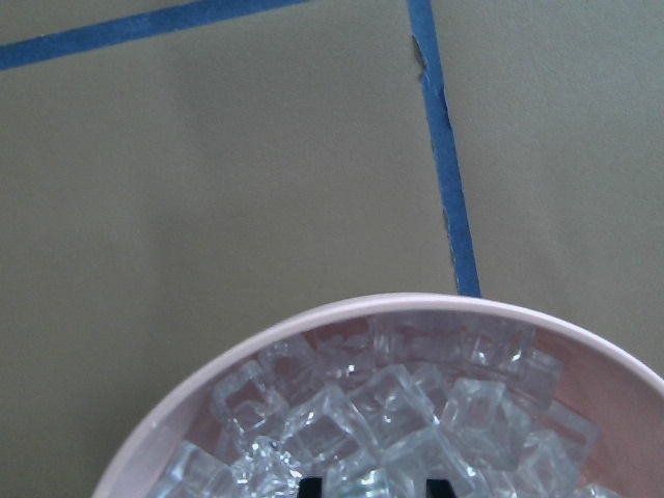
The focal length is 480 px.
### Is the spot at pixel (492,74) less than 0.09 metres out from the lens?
No

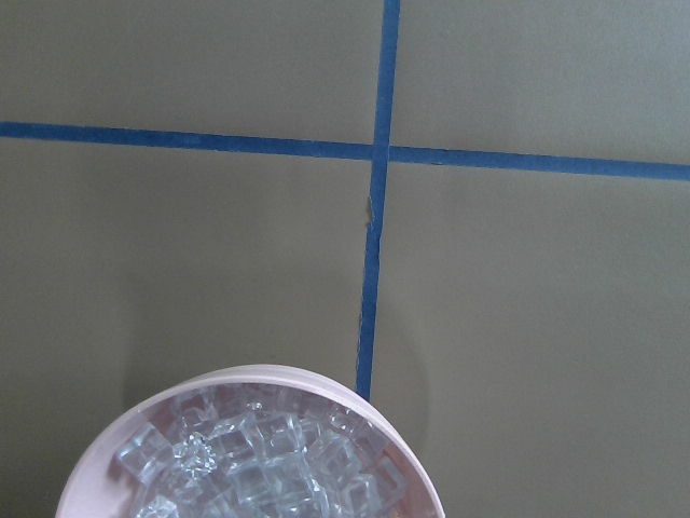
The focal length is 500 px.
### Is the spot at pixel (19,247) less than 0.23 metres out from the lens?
No

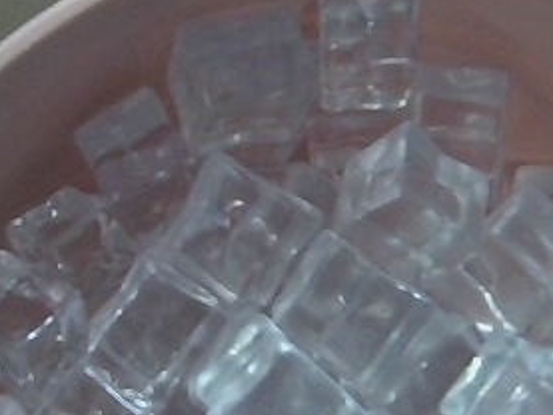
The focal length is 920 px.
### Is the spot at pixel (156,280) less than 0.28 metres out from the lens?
Yes

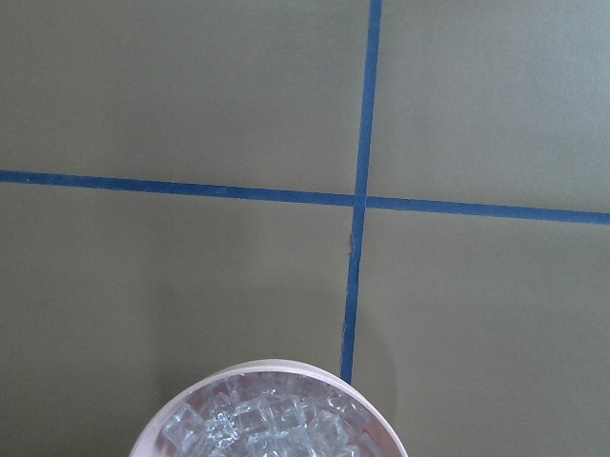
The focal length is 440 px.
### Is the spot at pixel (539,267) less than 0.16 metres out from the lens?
No

